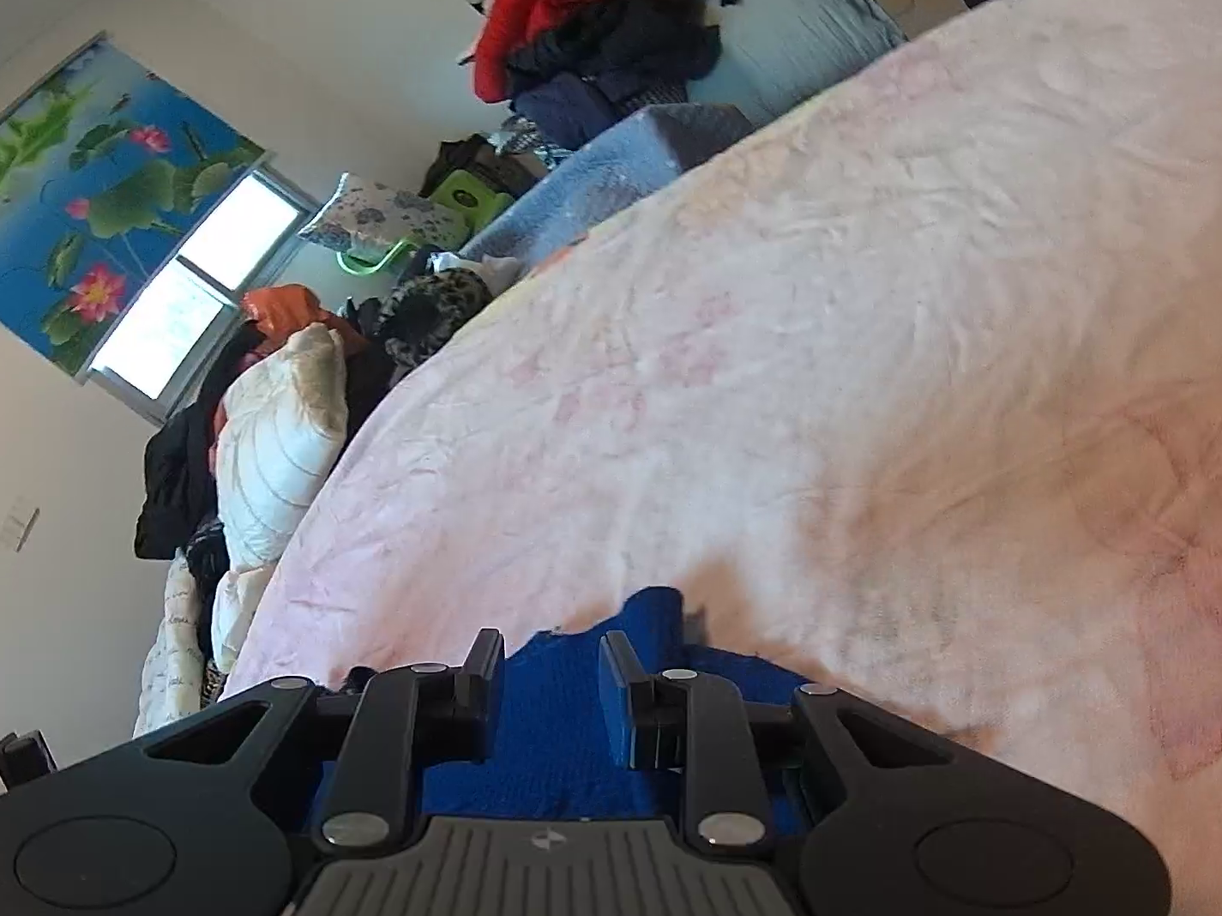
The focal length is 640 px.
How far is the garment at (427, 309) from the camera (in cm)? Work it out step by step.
Real span ~ 13.9 cm
Edges: (385, 349), (469, 271)
Span in pixels = sqrt((469 - 385)**2 + (349 - 271)**2) = 115 px
Distance from the camera = focal length * real span / span in pixels = 640 * 13.9 / 115 = 77.4 cm
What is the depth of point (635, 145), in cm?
61.4
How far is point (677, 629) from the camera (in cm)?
19.7
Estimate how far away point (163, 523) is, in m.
1.101
